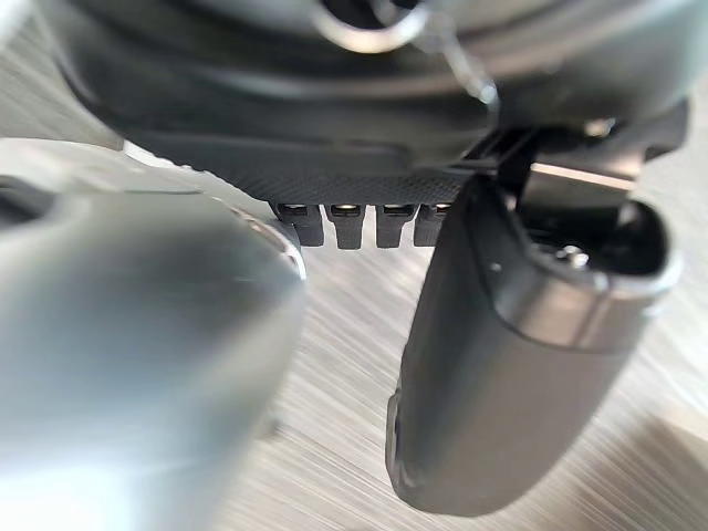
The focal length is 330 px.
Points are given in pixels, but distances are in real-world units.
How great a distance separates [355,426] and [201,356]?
65.4 centimetres

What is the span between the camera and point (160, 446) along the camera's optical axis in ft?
0.336

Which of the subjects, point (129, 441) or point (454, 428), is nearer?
point (454, 428)

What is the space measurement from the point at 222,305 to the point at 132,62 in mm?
87

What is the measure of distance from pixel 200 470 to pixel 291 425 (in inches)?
24.22

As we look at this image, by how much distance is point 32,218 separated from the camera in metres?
0.083

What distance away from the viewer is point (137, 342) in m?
0.106

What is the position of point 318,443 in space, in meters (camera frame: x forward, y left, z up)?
(0.690, 0.106, -0.336)

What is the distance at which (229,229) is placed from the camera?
0.425ft

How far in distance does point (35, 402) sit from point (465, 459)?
0.367 feet

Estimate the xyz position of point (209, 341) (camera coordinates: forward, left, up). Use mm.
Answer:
(111, 54, -20)

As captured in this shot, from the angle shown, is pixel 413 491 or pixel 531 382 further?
pixel 413 491

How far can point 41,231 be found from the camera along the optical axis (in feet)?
0.274

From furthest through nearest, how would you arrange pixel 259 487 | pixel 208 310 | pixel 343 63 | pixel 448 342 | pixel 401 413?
pixel 259 487 → pixel 208 310 → pixel 401 413 → pixel 448 342 → pixel 343 63

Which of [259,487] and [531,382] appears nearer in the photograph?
[531,382]

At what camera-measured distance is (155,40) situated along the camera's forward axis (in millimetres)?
39

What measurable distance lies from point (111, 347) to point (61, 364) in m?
0.012

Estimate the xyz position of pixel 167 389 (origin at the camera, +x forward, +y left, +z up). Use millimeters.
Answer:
(102, 63, -33)

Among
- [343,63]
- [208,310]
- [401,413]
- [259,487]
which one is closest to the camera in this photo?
[343,63]

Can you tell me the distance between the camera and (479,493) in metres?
0.077

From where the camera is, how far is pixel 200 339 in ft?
0.362

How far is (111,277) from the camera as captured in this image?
4.44 inches
